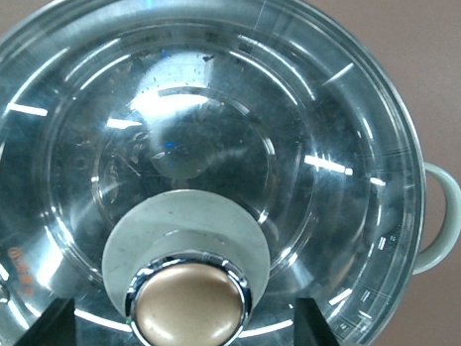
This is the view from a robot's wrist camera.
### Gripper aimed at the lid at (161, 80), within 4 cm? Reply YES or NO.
NO

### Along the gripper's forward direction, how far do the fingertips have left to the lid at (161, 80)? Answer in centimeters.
Approx. 2.2 cm.

